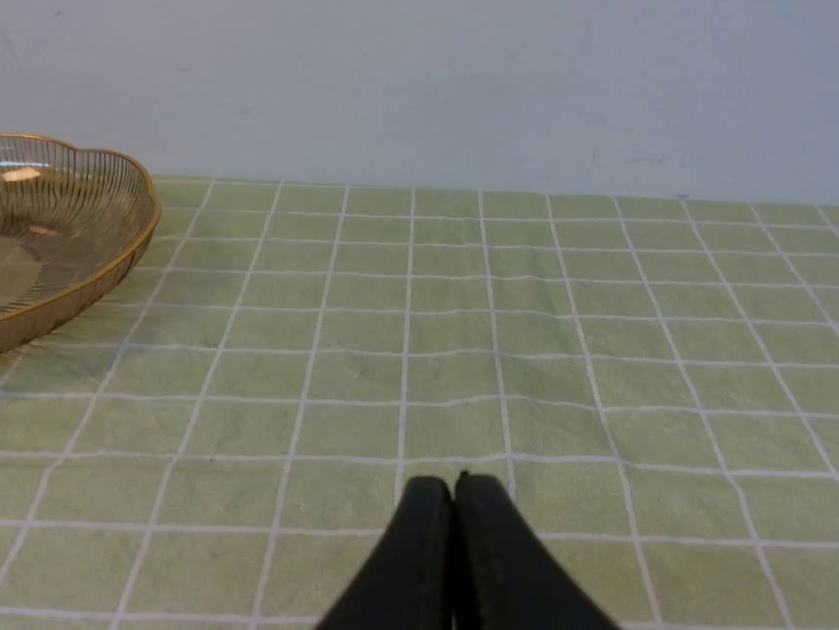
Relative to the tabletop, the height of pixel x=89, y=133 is 2.4 centimetres.
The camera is 25.7 centimetres above the tabletop.
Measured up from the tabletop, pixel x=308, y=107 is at 5.6 centimetres.
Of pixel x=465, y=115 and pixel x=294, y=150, pixel x=294, y=150 is lower.
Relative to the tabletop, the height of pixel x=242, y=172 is 0.0 centimetres.
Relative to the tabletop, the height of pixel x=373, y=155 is 2.2 centimetres.
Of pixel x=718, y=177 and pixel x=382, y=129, pixel x=382, y=129 is higher.
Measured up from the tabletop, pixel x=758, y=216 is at 0.0 centimetres.
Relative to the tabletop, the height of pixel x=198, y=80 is 6.9 centimetres.
